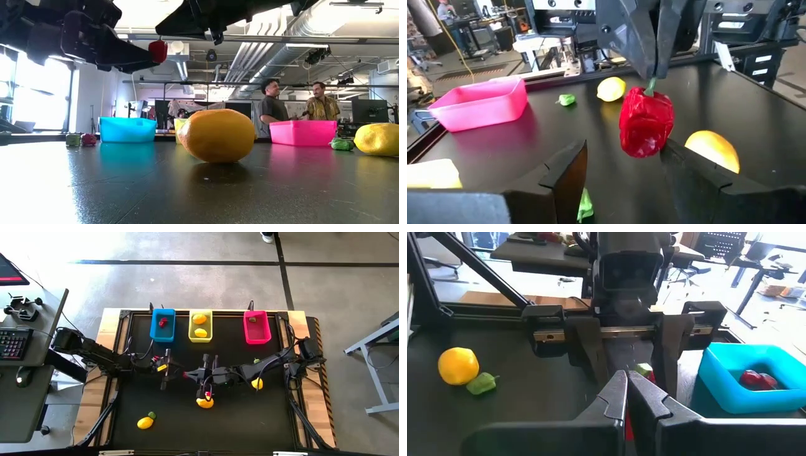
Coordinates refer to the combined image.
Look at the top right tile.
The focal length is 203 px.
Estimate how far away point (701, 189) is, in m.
0.067
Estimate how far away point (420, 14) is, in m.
3.925
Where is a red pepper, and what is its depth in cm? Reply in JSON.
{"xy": [647, 121], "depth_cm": 9.5}
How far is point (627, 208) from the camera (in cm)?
23.9
